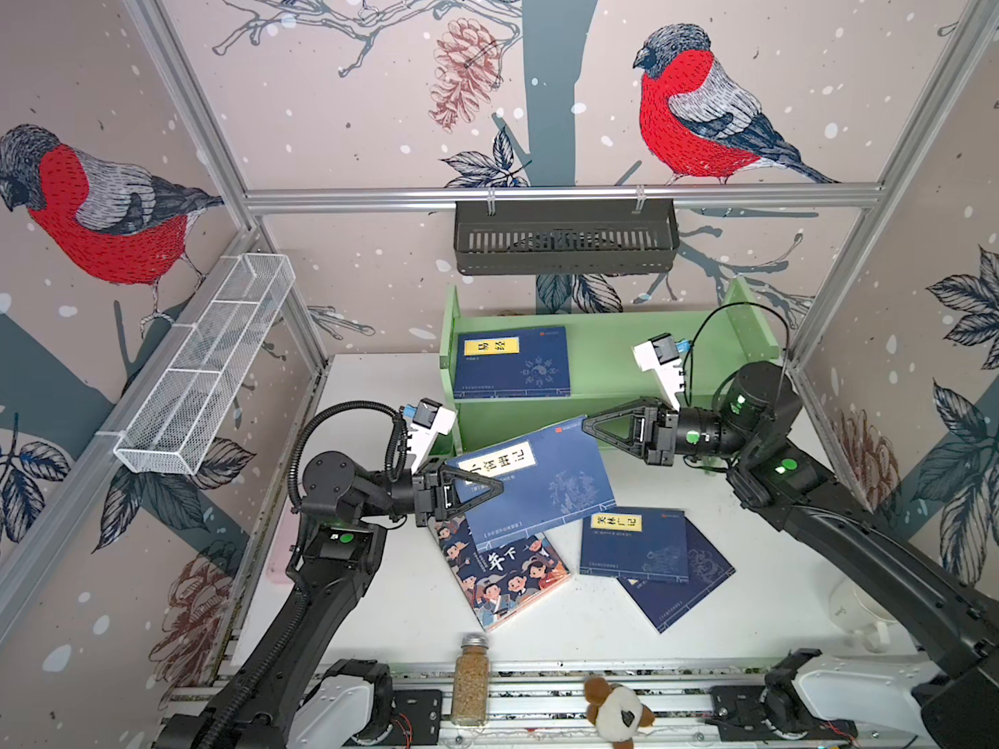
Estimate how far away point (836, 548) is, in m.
0.49
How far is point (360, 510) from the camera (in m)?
0.58
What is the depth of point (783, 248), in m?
1.06
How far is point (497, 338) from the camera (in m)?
0.85
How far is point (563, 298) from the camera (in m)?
1.16
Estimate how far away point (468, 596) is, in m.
0.84
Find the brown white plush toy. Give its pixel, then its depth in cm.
(610, 707), 73.2 cm
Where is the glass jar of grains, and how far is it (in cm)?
(472, 675), 74.0 cm
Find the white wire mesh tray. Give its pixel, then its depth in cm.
(203, 386), 76.3 cm
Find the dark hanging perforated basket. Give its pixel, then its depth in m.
(518, 236), 1.077 m
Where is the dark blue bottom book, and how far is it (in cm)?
(664, 602), 84.5 cm
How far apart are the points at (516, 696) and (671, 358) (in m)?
0.57
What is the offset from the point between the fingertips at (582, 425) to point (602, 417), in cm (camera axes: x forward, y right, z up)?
-1.1, 2.3, 1.0
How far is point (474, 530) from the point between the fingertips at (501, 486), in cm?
6.3
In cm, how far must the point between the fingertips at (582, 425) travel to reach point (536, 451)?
6.5
